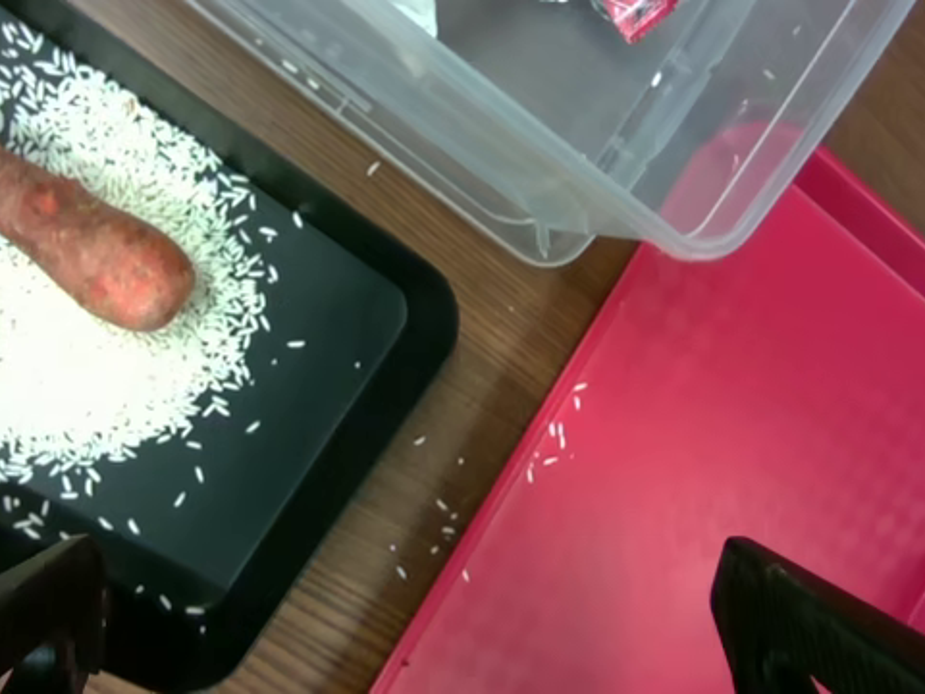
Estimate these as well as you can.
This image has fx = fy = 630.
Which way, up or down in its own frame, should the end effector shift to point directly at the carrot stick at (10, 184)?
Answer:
Up
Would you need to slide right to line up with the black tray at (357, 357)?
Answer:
No
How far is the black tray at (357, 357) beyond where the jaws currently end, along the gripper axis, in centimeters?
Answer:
16.4 cm
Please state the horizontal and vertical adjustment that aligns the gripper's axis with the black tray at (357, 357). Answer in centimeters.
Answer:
2.4 cm to the left, 4.7 cm down
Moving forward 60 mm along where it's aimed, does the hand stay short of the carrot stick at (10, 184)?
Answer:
Yes
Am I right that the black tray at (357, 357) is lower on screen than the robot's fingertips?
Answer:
No
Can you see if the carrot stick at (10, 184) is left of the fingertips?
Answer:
Yes
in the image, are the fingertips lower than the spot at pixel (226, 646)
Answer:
No
